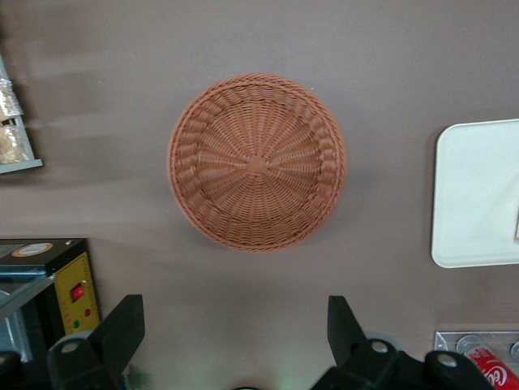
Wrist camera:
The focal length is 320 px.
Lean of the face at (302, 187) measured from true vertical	89°
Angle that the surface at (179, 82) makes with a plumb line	90°
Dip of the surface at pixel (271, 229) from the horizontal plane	44°
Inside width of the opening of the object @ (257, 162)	274 millimetres
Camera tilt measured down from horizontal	76°
